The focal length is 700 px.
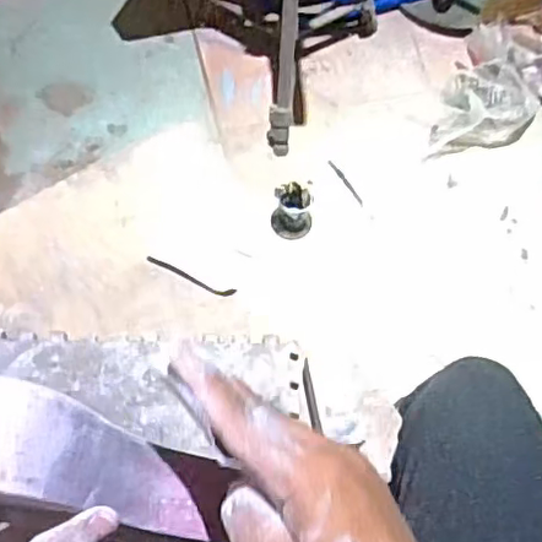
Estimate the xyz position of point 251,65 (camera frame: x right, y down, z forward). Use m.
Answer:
(-0.036, -0.364, 1.341)

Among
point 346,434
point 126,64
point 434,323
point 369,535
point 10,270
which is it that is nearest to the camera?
point 369,535

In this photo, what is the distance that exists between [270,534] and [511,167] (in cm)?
110.6

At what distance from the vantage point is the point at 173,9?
4.344 feet

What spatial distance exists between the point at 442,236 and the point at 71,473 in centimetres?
101.1

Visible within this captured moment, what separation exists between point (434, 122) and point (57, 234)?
0.771m

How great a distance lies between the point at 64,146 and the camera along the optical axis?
1249 millimetres

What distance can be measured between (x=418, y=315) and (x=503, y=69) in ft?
1.424

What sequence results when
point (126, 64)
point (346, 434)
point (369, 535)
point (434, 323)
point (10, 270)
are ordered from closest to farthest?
point (369, 535)
point (346, 434)
point (10, 270)
point (434, 323)
point (126, 64)

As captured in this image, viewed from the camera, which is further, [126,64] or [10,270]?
[126,64]

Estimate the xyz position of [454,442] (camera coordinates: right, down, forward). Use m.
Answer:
(0.151, 0.142, 0.564)

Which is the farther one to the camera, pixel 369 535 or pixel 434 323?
pixel 434 323

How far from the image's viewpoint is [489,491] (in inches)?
20.96

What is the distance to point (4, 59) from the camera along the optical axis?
132.1 centimetres

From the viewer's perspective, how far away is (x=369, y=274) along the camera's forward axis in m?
1.193

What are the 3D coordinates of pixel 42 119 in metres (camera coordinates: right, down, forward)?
(-0.405, -0.260, 1.282)

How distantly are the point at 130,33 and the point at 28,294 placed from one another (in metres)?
0.784

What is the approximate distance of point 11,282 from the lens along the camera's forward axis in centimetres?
70.9

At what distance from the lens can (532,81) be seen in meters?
1.280

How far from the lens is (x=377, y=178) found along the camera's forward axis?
1.230m

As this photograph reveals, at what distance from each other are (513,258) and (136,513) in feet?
3.260

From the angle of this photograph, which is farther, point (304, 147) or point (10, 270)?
point (304, 147)

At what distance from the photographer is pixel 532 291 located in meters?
1.177
